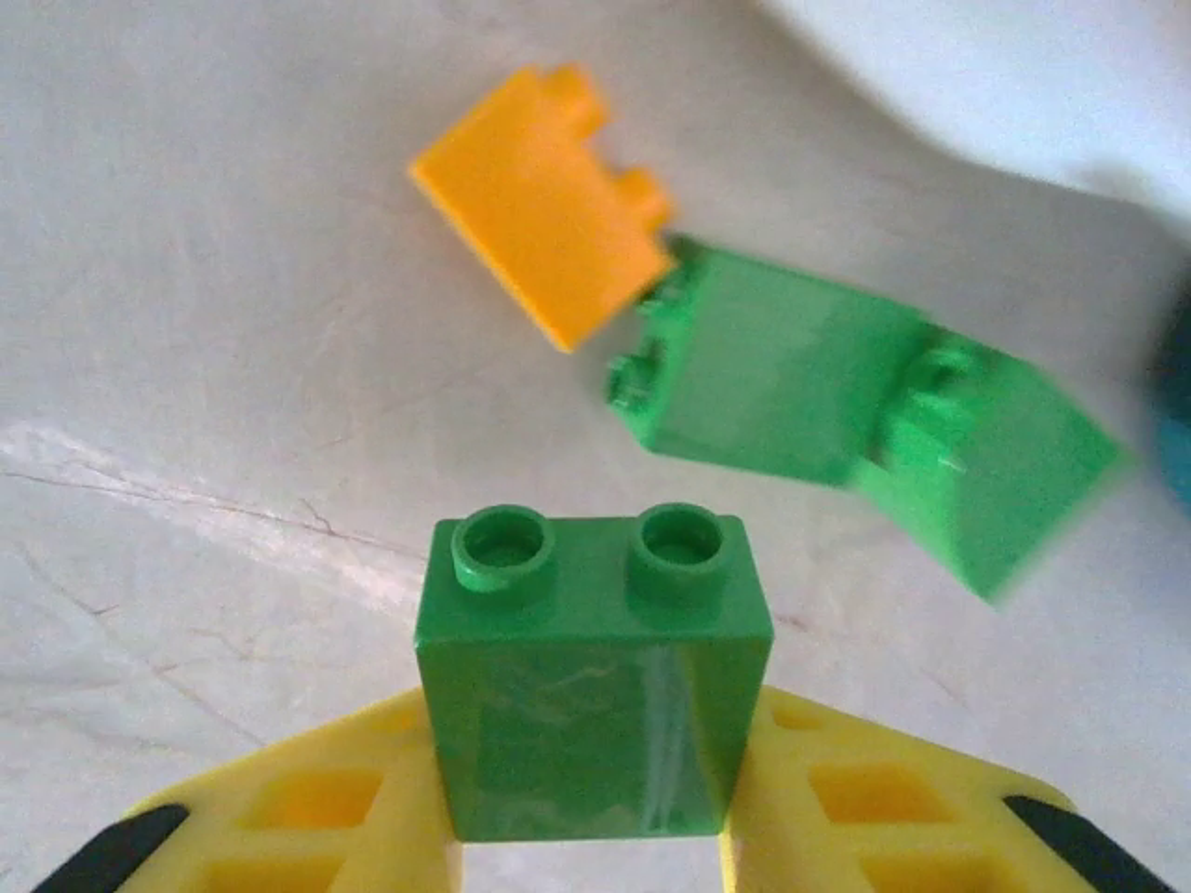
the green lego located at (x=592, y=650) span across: 1.2 inches
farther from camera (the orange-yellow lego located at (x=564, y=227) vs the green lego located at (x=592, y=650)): The orange-yellow lego
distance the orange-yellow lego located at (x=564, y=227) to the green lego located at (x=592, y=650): 2.2 inches
